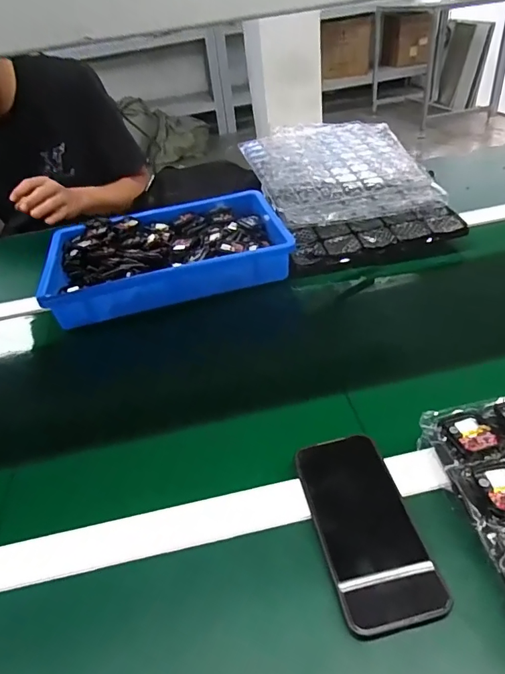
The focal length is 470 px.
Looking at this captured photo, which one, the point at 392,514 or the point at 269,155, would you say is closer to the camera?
the point at 392,514

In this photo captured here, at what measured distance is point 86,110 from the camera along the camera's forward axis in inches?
38.50

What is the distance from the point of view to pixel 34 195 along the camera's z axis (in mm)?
804

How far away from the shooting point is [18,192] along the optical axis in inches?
31.18

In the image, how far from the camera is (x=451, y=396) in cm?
51.8

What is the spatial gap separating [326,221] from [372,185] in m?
0.090

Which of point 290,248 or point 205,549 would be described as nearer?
point 205,549

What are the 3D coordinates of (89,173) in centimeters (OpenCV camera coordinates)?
(-37.1, -37.3, 105.9)

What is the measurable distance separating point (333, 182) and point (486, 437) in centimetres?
47.8

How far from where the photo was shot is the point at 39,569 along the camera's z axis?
0.410 m

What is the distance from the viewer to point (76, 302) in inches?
25.89

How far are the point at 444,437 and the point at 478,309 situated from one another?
0.445 m

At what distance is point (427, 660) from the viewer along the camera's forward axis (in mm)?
320

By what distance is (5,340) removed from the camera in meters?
1.110

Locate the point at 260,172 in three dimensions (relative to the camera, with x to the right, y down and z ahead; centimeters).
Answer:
(1.3, -28.2, 79.9)

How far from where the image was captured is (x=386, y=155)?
2.619 ft

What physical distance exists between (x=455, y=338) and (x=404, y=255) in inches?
7.29

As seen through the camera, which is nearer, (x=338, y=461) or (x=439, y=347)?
(x=338, y=461)

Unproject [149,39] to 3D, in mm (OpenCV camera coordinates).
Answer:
(-538, -1555, 2436)

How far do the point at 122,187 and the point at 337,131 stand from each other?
46.7cm

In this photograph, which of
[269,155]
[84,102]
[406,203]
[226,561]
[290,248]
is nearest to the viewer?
[226,561]

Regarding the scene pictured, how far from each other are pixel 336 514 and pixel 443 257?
1.671 ft

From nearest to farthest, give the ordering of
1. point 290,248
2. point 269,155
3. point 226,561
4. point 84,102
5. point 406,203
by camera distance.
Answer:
point 226,561
point 290,248
point 406,203
point 269,155
point 84,102
